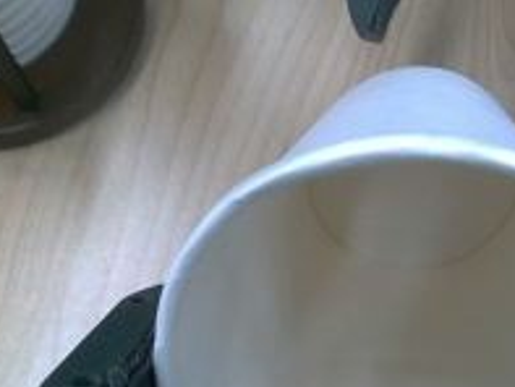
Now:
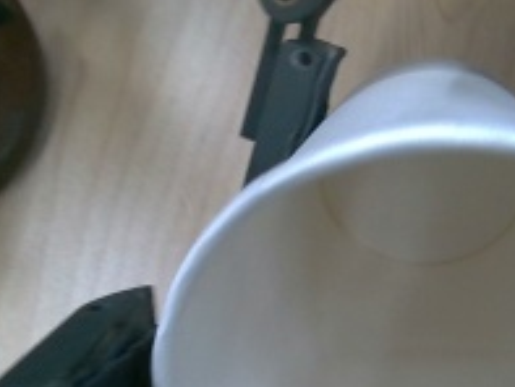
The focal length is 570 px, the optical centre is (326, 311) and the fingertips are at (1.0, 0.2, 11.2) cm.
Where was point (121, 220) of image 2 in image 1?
[208, 150]
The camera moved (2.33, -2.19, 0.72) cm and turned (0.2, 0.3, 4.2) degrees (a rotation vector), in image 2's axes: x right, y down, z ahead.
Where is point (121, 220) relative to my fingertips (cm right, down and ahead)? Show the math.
In image 1: (208, 150)
Lens distortion: small
With the camera's turn undone = (208, 150) rotated by (-0.2, -0.3, -4.2) degrees = (194, 161)
Disparity in x = 194 - 121 = 73 px
Pixels from centre = 194 - 326 = -132 px
Depth = (focal length * move right - pixels from centre * move ahead) / disparity = (570 * 2.33 - (-132) * 0.72) / 73 = (1328.1 - (-95.04)) / 73 = 1423.14 / 73 = 19.5 cm
Right of the camera = (x - centre x) * depth / focal length = (121 - 326) * 19.5 / 570 = -7.0 cm
Down from the camera = (y - centre y) * depth / focal length = (220 - 311) * 19.5 / 570 = -3.1 cm
From the fingertips = (right, down, depth) - fingertips = (-7.0, -3.1, 19.5) - (1.0, 0.2, 11.2) = (-8.0, -3.3, 8.3) cm
Between the fingers? no
